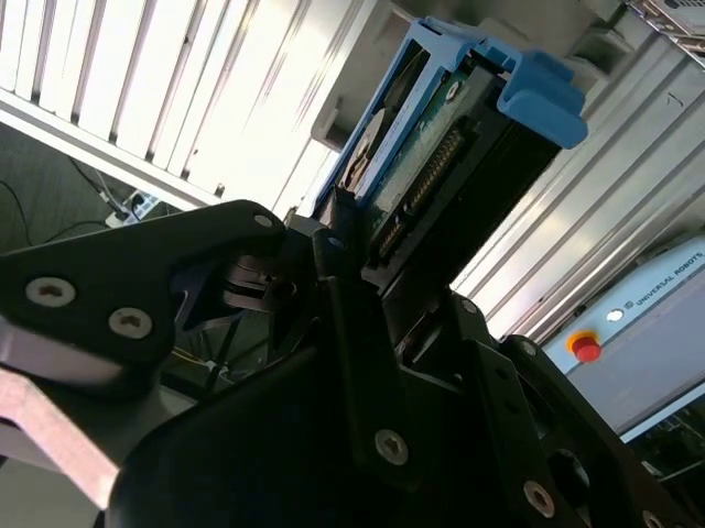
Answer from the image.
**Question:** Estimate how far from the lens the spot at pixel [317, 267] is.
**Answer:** 104mm

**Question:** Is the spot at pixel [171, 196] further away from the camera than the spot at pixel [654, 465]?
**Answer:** no

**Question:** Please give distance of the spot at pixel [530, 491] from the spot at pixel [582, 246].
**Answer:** 491mm

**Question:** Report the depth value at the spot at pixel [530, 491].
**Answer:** 70mm

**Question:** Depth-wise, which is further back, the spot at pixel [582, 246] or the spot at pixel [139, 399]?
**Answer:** the spot at pixel [582, 246]

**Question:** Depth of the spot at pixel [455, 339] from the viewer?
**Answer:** 111mm

